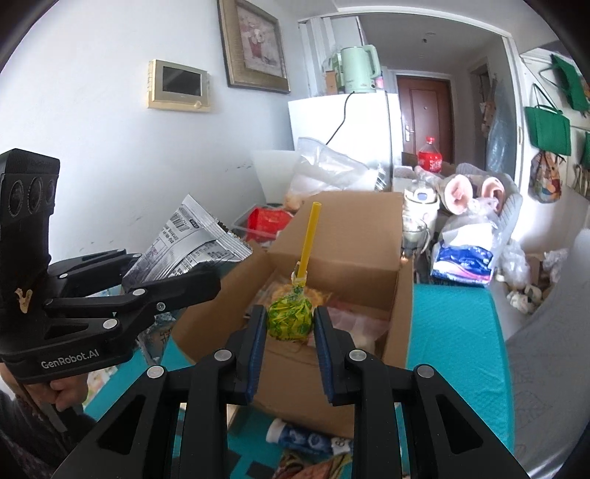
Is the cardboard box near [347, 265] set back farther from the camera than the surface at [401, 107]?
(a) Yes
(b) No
b
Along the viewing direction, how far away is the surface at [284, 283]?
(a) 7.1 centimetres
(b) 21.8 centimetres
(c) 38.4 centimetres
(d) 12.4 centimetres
c
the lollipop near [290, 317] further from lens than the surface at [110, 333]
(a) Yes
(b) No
a
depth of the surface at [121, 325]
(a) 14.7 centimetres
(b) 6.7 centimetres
b
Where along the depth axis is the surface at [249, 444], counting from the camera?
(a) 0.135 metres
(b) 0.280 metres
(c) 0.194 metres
c
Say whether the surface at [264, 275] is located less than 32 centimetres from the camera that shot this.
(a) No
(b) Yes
a
